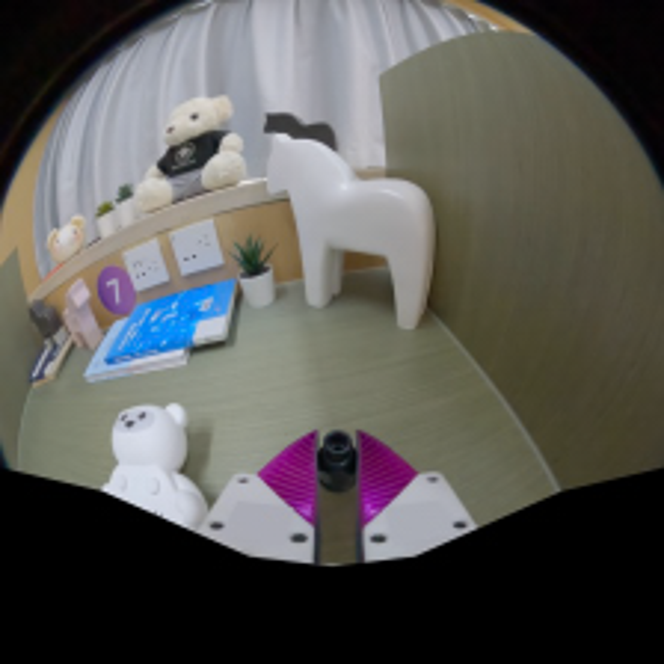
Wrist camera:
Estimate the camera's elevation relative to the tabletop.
21.2 centimeters
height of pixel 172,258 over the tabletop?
10.1 centimeters
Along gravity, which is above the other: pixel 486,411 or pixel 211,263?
Pixel 211,263
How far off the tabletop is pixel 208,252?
9.3 centimeters
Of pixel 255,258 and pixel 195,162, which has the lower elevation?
Pixel 255,258
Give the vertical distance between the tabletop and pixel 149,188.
24.8 centimeters
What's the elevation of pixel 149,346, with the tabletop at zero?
2.8 centimeters
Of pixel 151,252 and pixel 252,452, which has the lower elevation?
Pixel 252,452
